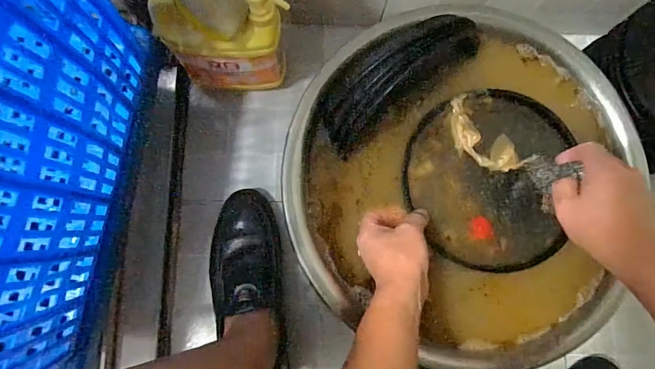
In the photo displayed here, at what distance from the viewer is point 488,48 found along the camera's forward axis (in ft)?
1.884

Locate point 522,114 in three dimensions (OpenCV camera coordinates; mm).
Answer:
(260, -93, 563)

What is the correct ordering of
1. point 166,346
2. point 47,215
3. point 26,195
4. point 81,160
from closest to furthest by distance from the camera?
point 26,195, point 47,215, point 81,160, point 166,346

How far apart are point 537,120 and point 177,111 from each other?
518mm

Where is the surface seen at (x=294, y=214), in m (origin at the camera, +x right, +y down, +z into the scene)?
(-0.040, 0.036, 0.525)

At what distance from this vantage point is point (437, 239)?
554 millimetres

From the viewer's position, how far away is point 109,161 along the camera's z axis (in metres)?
0.432

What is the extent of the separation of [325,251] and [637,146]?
1.402 ft

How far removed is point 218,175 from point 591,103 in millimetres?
568

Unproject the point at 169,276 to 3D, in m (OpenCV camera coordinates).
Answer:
(-0.232, 0.135, 0.639)

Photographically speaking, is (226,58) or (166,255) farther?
(166,255)

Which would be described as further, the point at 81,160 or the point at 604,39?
the point at 604,39

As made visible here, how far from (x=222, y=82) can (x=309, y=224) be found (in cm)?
25.6

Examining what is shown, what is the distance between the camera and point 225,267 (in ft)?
1.987

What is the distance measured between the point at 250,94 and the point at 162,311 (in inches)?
13.77

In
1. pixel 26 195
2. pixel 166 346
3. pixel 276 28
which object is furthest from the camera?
pixel 166 346

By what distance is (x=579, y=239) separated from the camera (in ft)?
1.363

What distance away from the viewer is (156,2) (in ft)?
1.552

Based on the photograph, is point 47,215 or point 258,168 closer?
point 47,215

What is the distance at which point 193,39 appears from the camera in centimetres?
50.8

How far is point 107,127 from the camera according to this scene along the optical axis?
414 millimetres

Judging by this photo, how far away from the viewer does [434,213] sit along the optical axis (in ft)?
1.825

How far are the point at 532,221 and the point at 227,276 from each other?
0.415 m
